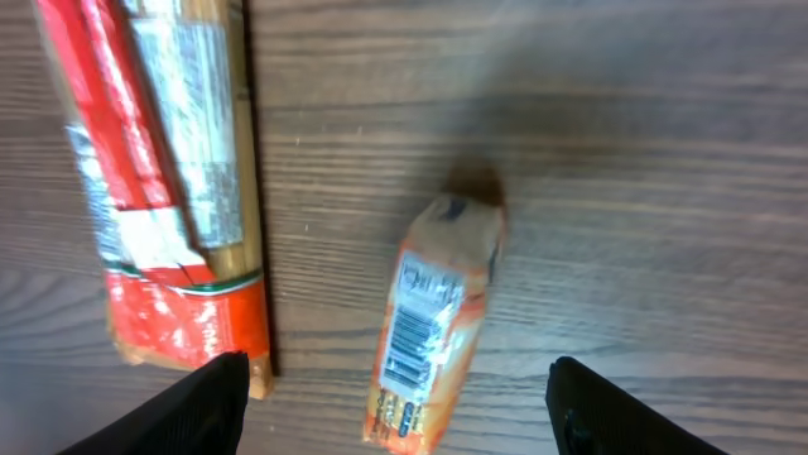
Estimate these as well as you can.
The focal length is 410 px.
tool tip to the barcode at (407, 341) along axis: 0.020 m
